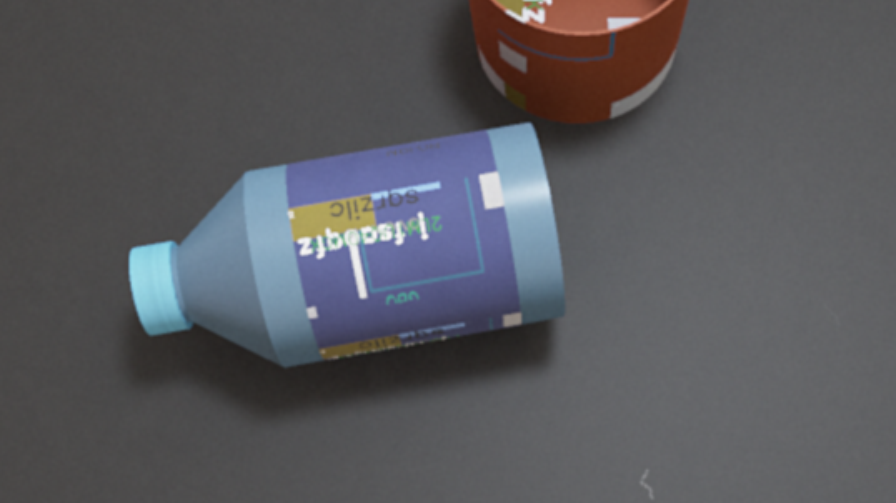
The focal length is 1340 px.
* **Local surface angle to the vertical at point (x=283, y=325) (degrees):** 33 degrees
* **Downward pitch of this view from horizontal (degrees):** 67 degrees
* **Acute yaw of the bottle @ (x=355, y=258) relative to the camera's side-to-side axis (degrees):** 9 degrees
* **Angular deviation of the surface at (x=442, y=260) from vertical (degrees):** 55 degrees
